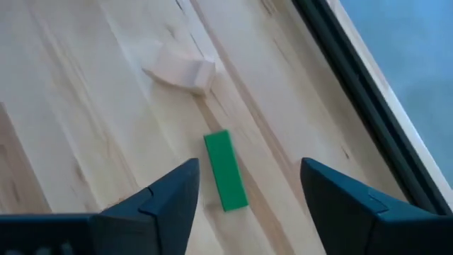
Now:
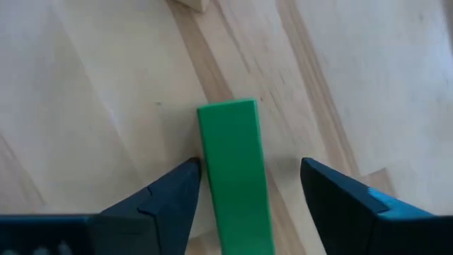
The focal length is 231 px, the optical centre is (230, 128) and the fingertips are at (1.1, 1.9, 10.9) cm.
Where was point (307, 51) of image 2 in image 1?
[254, 108]
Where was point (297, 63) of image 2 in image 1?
[250, 112]
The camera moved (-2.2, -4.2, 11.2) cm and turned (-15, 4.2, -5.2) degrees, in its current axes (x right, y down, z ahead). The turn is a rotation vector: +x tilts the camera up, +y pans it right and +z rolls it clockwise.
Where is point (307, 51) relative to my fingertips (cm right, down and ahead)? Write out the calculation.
In image 1: (254, 108)
Lens distortion: small
Without the rotation = (254, 108) rotated by (15, -4.2, 5.2) degrees = (242, 46)
Parallax in x = 242 - 307 = -65 px
Pixels from centre = 242 - 230 = 12 px
Depth = (focal length × move right - pixels from centre × move ahead) / parallax = (231 × (-2.2) - 12 × 11.2) / (-65) = (-508.2 - 134.4) / (-65) = -642.6 / (-65) = 9.9 cm
Right of the camera = (x - centre x) × depth / focal length = (307 - 230) × 9.9 / 231 = 3.3 cm
Down from the camera = (y - centre y) × depth / focal length = (51 - 128) × 9.9 / 231 = -3.3 cm
From the fingertips = (right, down, depth) - fingertips = (3.3, -3.3, 9.9) - (1.1, 1.9, 10.9) = (2.2, -5.2, -1.0) cm
Between the fingers? no
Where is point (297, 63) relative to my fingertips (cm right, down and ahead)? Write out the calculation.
In image 1: (250, 112)
Lens distortion: small
Without the rotation = (250, 112) rotated by (15, -4.2, 5.2) degrees = (238, 50)
Parallax in x = 238 - 297 = -59 px
Pixels from centre = 238 - 230 = 8 px
Depth = (focal length × move right - pixels from centre × move ahead) / parallax = (231 × (-2.2) - 8 × 11.2) / (-59) = (-508.2 - 89.6) / (-59) = -597.8 / (-59) = 10.1 cm
Right of the camera = (x - centre x) × depth / focal length = (297 - 230) × 10.1 / 231 = 2.9 cm
Down from the camera = (y - centre y) × depth / focal length = (63 - 128) × 10.1 / 231 = -2.8 cm
From the fingertips = (right, down, depth) - fingertips = (2.9, -2.8, 10.1) - (1.1, 1.9, 10.9) = (1.8, -4.7, -0.8) cm
Between the fingers? no
